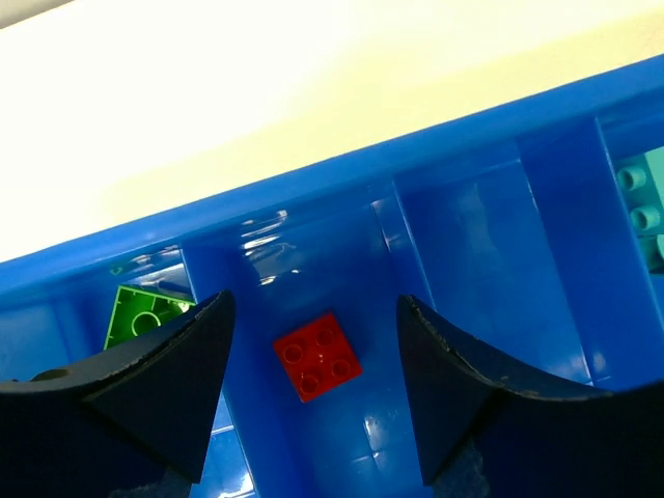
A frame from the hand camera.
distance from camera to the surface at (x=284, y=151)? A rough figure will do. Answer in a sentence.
The surface at (x=284, y=151) sits about 21cm away.
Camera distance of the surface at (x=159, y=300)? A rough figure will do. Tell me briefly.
Somewhere near 18cm.
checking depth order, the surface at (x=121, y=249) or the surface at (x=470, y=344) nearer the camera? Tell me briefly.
The surface at (x=470, y=344).
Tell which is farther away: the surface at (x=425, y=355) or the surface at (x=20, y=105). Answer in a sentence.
The surface at (x=20, y=105) lies farther out.
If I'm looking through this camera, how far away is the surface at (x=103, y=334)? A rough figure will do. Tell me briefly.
21cm.
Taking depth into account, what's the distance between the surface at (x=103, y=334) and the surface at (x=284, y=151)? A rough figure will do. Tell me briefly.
approx 13cm
